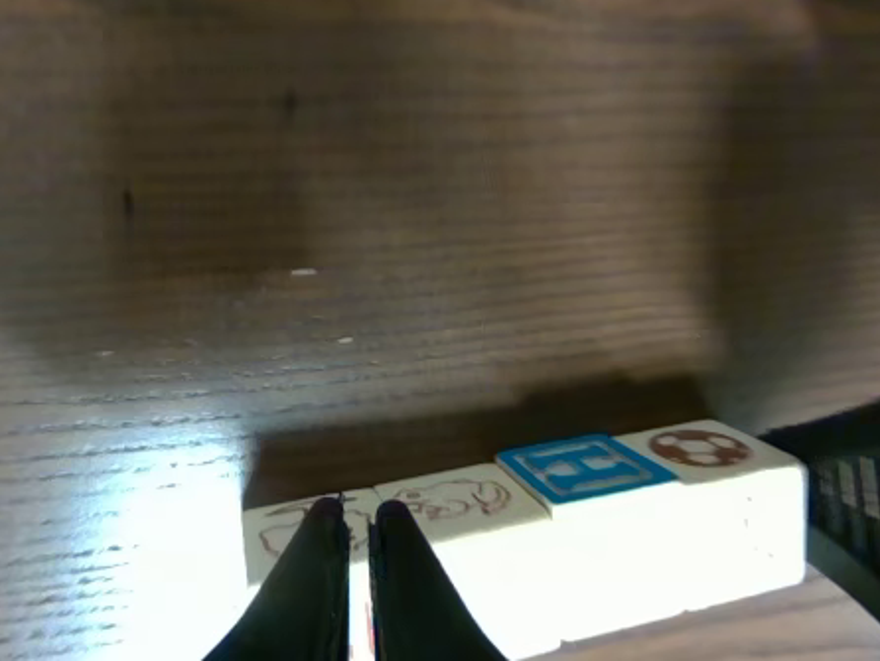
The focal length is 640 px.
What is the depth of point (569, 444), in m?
0.153
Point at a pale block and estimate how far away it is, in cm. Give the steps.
Pixel: (742, 506)
Opposite edges: (703, 421), (748, 595)
Size in the image = √((748 - 703)² + (595 - 421)²) = 180 px
Actual size ≈ 3.9 cm
Depth = focal length × actual size / size in the image = 640 × 3.9 / 180 = 13.9 cm
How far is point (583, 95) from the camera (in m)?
0.147
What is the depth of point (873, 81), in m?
0.164
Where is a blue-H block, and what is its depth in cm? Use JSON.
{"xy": [585, 466], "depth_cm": 14.2}
